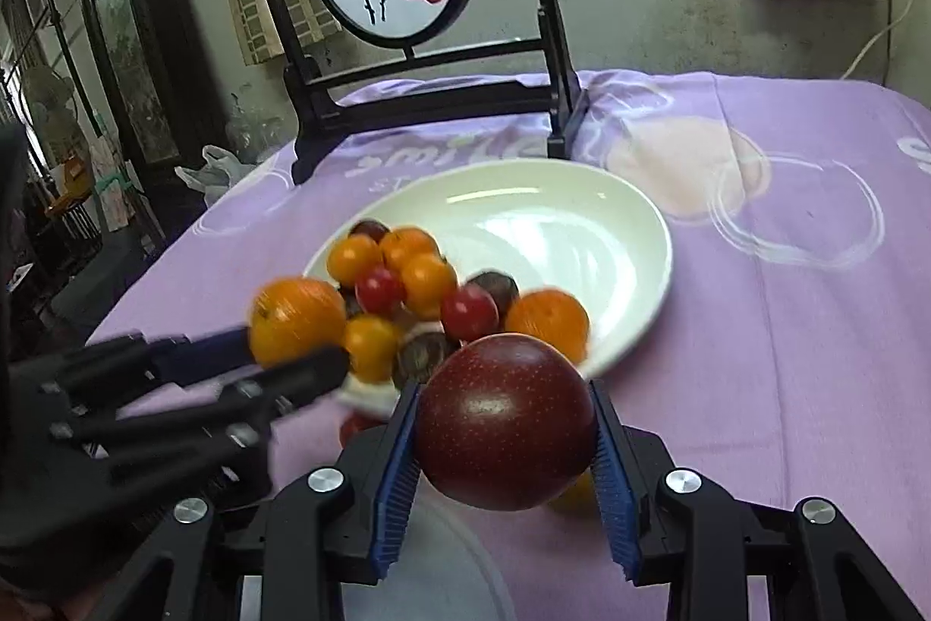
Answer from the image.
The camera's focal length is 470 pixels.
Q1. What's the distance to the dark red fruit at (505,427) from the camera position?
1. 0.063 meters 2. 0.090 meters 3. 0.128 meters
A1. 2

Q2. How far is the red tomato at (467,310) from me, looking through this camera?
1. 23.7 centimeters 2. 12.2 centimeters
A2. 1

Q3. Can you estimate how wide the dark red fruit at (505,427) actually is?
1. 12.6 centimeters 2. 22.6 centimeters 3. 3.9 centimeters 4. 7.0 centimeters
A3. 3

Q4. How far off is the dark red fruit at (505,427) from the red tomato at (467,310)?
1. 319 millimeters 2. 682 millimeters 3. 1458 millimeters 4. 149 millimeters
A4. 4

